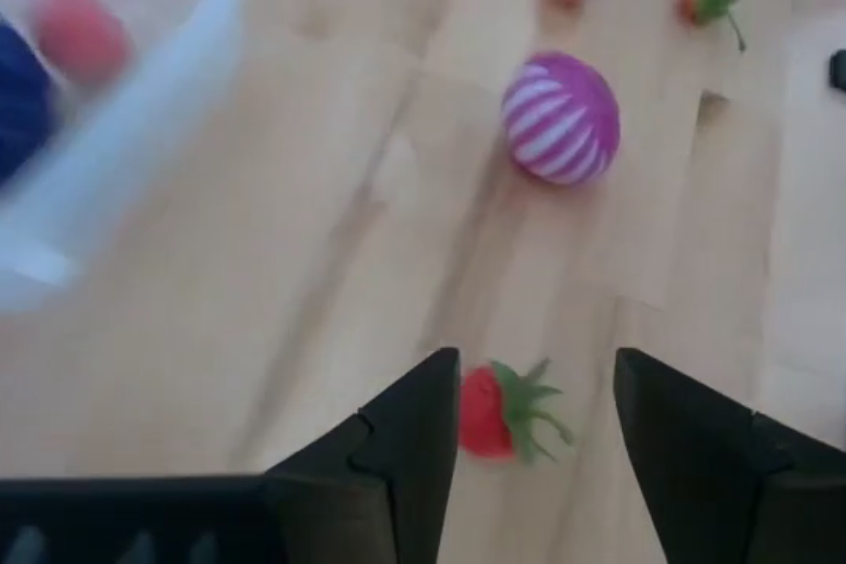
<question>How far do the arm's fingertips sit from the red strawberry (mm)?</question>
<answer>65</answer>
